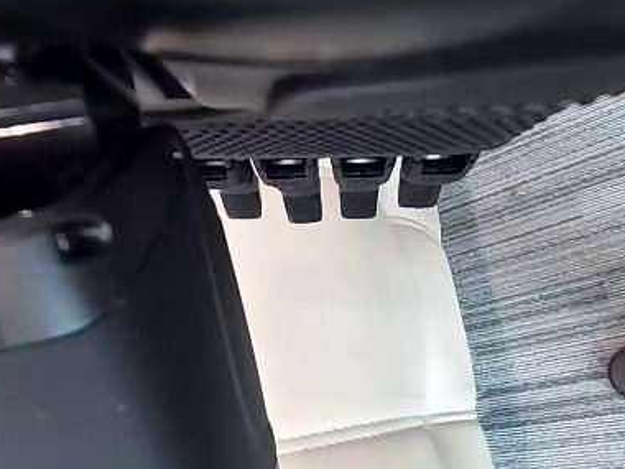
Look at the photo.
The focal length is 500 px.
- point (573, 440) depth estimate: 20.9 inches
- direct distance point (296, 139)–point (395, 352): 12.5 inches
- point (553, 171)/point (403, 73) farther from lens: point (553, 171)
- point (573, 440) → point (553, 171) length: 12.1 inches
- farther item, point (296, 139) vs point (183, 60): point (296, 139)
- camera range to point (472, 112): 2.6 inches
